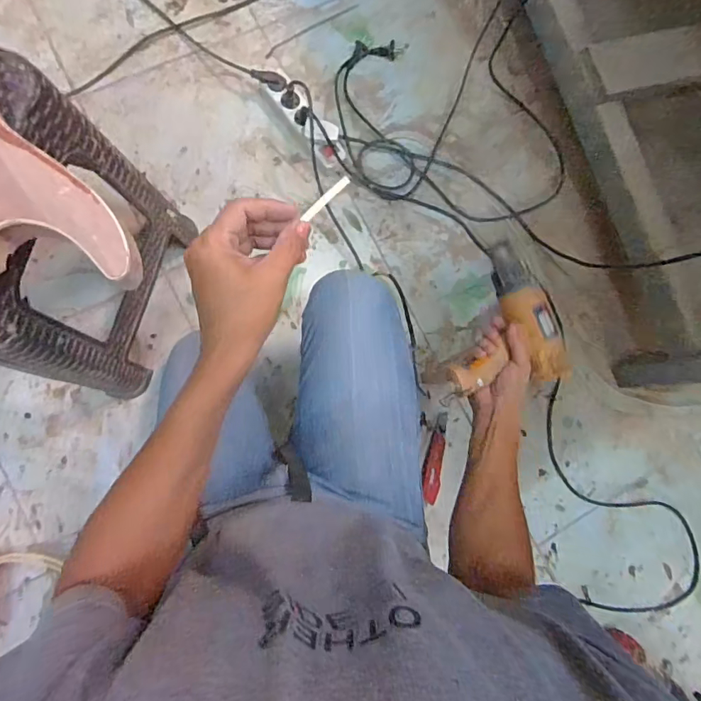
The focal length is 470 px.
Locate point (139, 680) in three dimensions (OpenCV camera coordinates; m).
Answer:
(-0.108, 0.168, 0.238)

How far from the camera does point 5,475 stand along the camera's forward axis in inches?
32.51

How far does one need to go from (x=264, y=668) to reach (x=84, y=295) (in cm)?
88.8

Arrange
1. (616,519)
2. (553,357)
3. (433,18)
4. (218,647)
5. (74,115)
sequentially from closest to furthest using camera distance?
(218,647) → (74,115) → (553,357) → (616,519) → (433,18)

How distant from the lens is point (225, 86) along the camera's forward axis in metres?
0.948

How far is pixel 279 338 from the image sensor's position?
2.973ft

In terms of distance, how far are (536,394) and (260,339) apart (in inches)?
28.68

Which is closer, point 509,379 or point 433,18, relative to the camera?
point 509,379

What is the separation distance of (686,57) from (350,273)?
578 mm

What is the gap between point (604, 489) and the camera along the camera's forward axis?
0.929 metres

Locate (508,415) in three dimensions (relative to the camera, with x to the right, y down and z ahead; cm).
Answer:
(21.0, 8.6, 62.0)

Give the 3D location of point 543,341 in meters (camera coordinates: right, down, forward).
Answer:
(0.268, -0.012, 0.649)

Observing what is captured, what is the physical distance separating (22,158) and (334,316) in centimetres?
36.4

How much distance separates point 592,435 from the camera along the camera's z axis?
936 millimetres

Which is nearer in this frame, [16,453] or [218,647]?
[218,647]

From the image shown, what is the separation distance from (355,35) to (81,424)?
0.937m

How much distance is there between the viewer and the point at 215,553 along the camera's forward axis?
1.371ft

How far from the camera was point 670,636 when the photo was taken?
2.948 feet

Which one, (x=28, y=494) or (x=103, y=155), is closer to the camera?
(x=103, y=155)

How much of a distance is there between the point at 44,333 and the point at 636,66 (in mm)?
934

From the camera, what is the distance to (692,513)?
3.060 ft

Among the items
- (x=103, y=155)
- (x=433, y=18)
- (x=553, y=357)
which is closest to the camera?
(x=103, y=155)

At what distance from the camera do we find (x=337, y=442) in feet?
1.915
